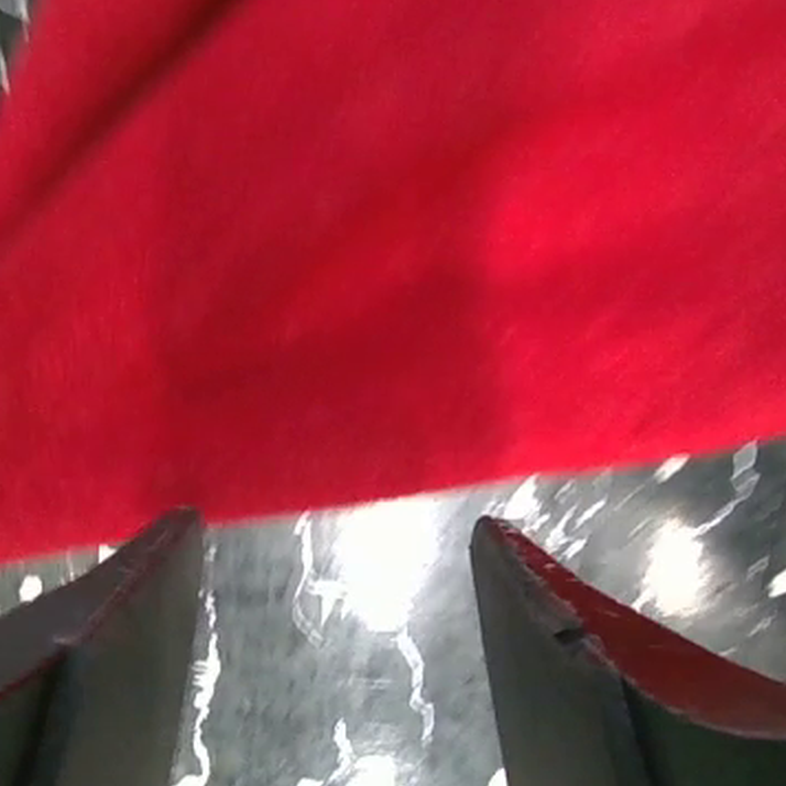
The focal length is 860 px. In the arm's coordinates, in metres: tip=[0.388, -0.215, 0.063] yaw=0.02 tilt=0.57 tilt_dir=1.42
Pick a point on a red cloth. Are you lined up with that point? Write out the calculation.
Red cloth: pixel (357, 197)
Where the gripper would land: (327, 497)
Offset right in the picture ≈ 0.005 m
Offset up in the picture ≈ 0.057 m
Picture right, in the arm's axes = (cos(yaw), sin(yaw)) = (cos(0.02), sin(0.02)) = (1.000, 0.020)
Picture up, in the arm's axes = (-sin(yaw), cos(yaw)) = (-0.020, 1.000)
Move = offset right × picture right + offset up × picture up = 0.005 × (1.000, 0.020) + 0.057 × (-0.020, 1.000) = (0.004, 0.057) m
Goal = tip + move = (0.388, -0.215) + (0.004, 0.057) = (0.392, -0.158) m
Distance to move = √(0.004² + 0.057²) = 0.057 m
Lined up (within 0.02 m)? 0.057 ≥ 0.02, so no
